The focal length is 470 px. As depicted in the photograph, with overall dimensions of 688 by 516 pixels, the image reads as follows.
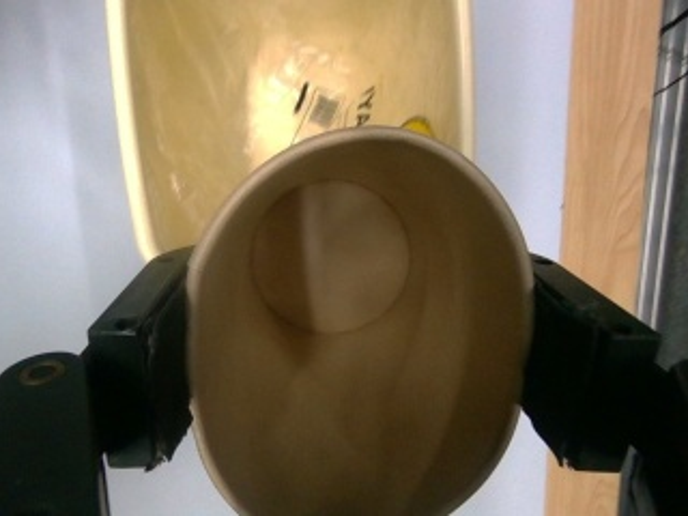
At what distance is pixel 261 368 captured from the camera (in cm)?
12.5

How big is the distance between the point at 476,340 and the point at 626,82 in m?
0.424

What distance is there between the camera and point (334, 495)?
0.093m

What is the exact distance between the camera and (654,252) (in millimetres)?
1173

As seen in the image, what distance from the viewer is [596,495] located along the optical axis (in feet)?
1.599

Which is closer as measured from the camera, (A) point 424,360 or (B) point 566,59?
(A) point 424,360

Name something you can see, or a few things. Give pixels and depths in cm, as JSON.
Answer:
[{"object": "paper cup", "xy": [362, 323], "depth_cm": 16.8}]

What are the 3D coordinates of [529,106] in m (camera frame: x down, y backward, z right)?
(-0.122, -0.391, 0.149)

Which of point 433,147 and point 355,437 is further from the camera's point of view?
point 355,437

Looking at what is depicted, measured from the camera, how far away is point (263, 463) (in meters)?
0.090

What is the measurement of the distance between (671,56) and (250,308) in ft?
4.204

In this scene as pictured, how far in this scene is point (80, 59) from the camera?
307 mm

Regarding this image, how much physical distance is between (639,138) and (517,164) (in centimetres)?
13.2

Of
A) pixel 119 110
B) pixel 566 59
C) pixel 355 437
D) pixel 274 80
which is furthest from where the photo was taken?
pixel 566 59

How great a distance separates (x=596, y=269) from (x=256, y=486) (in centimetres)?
44.0

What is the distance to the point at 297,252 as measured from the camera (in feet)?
0.526

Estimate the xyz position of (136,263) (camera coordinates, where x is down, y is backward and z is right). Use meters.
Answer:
(0.004, -0.339, -0.157)

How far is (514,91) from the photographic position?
15.18 inches
